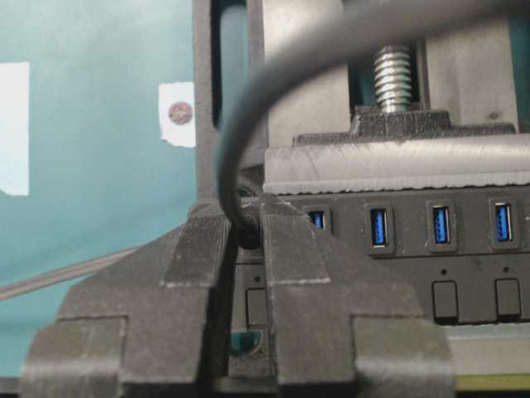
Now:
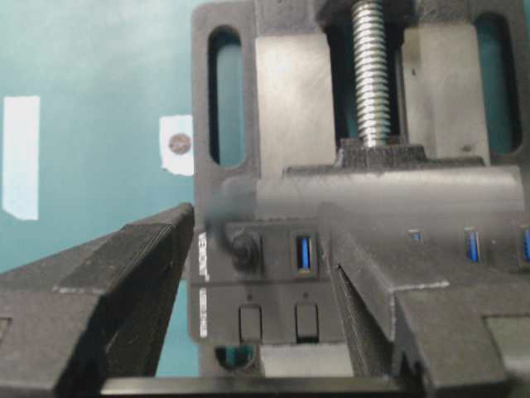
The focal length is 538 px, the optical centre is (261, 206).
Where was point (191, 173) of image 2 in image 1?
[193, 145]
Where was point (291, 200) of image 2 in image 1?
[303, 171]
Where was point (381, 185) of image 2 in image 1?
[402, 154]
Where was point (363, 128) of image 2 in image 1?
[382, 92]
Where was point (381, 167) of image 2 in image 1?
[401, 134]
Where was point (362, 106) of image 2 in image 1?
[380, 68]
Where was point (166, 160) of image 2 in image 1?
[166, 130]
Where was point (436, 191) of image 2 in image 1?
[463, 161]
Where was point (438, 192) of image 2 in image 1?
[465, 162]
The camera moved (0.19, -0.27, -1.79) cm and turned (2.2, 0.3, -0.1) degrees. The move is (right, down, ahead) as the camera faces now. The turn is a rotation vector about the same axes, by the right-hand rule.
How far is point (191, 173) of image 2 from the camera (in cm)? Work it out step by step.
Match in image 1: (193, 145)
Lens distortion: small
With the camera's turn undone = (193, 145) rotated by (-2.2, -0.3, 0.1) degrees = (190, 166)
Parallax in y = 166 - 173 = -7 px, too small to triangulate
Estimated depth: about 26.3 cm
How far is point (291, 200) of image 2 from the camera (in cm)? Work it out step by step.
Match in image 1: (303, 171)
Lens distortion: small
With the camera's turn undone = (303, 171) rotated by (-2.2, -0.3, 0.1) degrees = (300, 192)
Parallax in x = 300 - 291 = 9 px, too small to triangulate
Estimated depth: about 20.5 cm
